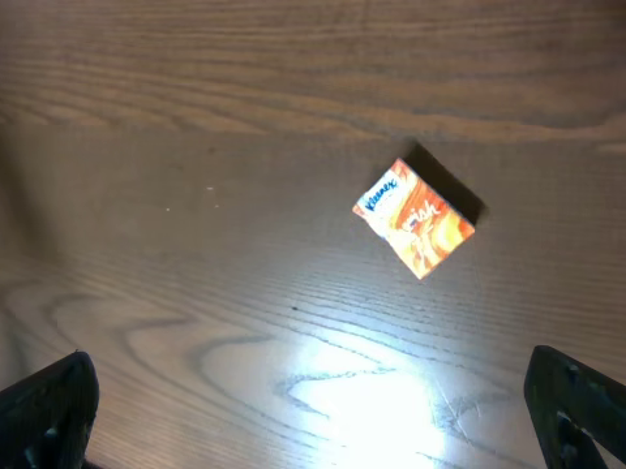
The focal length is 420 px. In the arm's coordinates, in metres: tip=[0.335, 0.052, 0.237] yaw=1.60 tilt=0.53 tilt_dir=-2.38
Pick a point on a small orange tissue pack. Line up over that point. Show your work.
Small orange tissue pack: pixel (414, 219)
Spot straight below the gripper: (418, 269)
Offset right in the picture ≈ -0.003 m
Offset up in the picture ≈ 0.035 m
Picture right, in the arm's axes = (cos(yaw), sin(yaw)) = (cos(1.60), sin(1.60)) = (-0.029, 1.000)
Picture up, in the arm's axes = (-sin(yaw), cos(yaw)) = (-1.000, -0.029)
Move = offset right × picture right + offset up × picture up = -0.003 × (-0.029, 1.000) + 0.035 × (-1.000, -0.029) = (-0.035, -0.004) m
Target = tip + move = (0.335, 0.052) + (-0.035, -0.004) = (0.300, 0.048) m
Distance to move = √((-0.035)² + (-0.004)²) = 0.035 m
Lined up before moving (within 0.02 m)? 0.035 ≥ 0.02, so no
